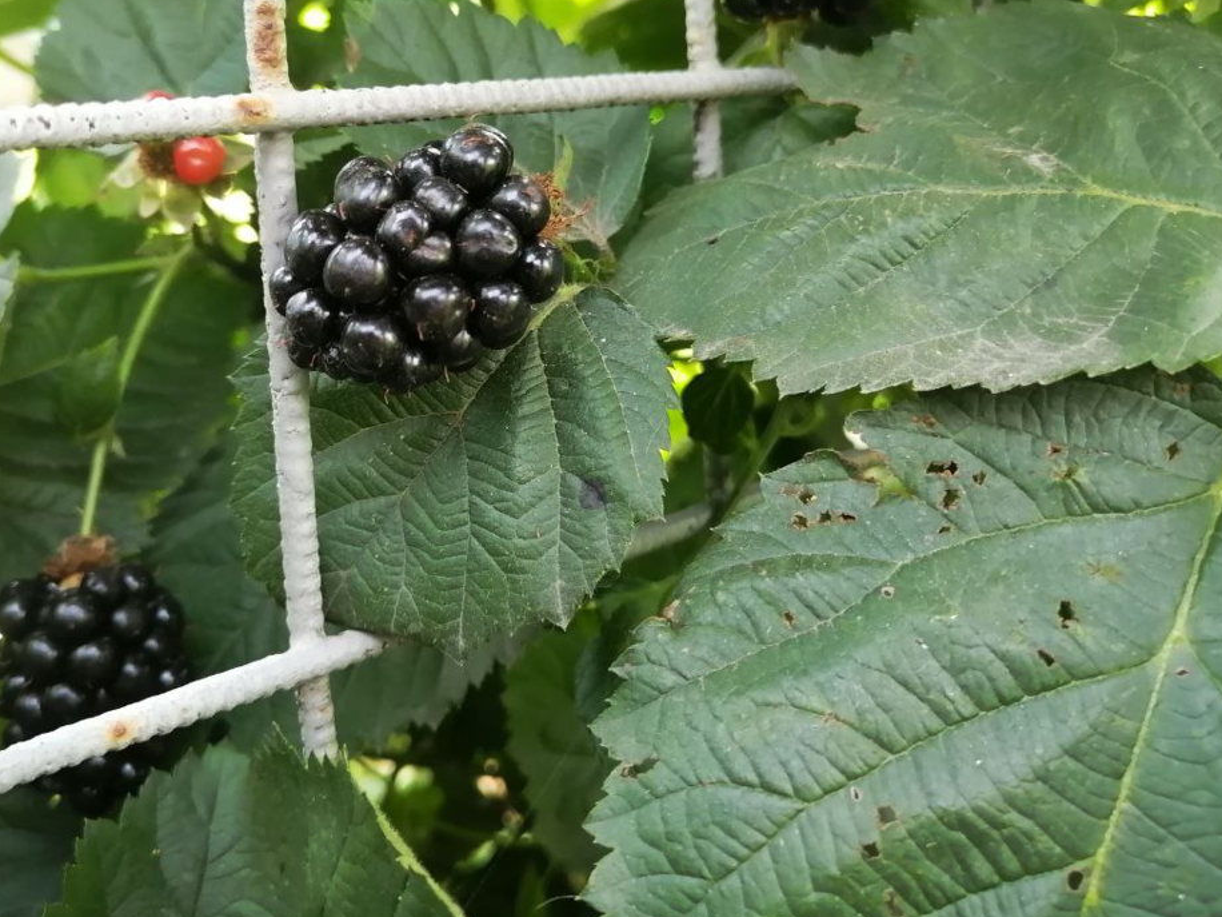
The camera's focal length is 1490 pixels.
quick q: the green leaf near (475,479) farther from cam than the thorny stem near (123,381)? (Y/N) N.
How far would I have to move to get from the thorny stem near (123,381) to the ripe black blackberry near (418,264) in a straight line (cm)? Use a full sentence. From the thorny stem near (123,381) to the ripe black blackberry near (418,264) it is 6.3 cm.
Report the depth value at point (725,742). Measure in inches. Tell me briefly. The camera is separated from point (725,742) by 5.1 in.
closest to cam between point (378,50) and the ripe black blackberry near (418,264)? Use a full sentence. From the camera's viewpoint, the closer of point (378,50) and the ripe black blackberry near (418,264) is the ripe black blackberry near (418,264).
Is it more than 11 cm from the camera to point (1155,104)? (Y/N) Y.
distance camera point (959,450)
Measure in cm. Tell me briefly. The distance between the lens and point (959,450) is 13.7 cm.
